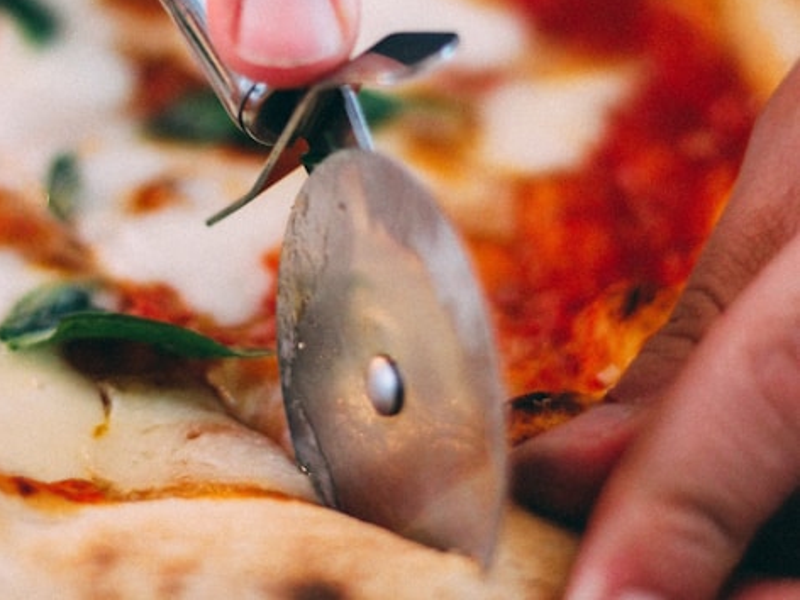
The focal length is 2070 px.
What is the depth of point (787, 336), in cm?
29.8
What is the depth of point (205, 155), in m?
0.437
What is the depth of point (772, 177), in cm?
36.7
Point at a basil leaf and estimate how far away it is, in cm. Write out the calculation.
Position in the image: (99, 324)
Edges: (11, 311), (268, 351)
Size in the image = √((268 - 11)² + (351 - 311)²) = 260 px
Actual size ≈ 4.6 cm
Depth = focal length · actual size / size in the image = 2070 · 4.6 / 260 = 36.6 cm
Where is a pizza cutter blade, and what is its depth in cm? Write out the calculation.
Position in the image: (390, 356)
Edges: (336, 153), (438, 546)
Size in the image = √((438 - 336)² + (546 - 153)²) = 406 px
Actual size ≈ 6.0 cm
Depth = focal length · actual size / size in the image = 2070 · 6.0 / 406 = 30.6 cm
